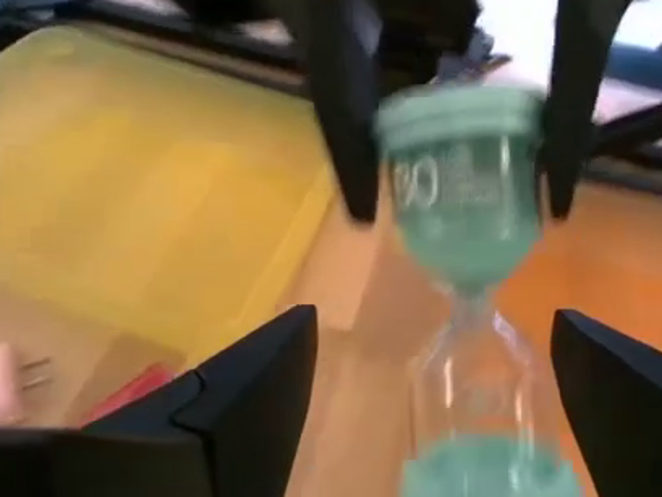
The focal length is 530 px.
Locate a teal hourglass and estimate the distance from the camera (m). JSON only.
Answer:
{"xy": [463, 250], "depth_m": 0.118}

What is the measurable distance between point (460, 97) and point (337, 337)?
0.839 feet

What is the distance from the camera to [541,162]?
4.57 inches

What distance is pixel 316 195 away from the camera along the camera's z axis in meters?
0.415

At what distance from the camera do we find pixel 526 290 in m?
0.377

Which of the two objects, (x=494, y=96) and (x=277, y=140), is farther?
(x=277, y=140)

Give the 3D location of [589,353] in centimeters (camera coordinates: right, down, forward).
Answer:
(4.4, 1.8, 8.4)

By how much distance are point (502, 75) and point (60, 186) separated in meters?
0.418

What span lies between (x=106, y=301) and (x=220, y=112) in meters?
0.180

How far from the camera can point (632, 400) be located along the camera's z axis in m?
0.072

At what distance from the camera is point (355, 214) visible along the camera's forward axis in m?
0.124

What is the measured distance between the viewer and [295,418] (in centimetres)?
9.3

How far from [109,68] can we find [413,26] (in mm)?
254

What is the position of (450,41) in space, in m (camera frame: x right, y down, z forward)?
(0.089, -0.154, 0.378)

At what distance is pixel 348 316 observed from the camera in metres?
0.358

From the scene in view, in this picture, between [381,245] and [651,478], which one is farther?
[381,245]

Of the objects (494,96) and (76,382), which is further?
(76,382)

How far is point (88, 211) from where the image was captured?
399 millimetres
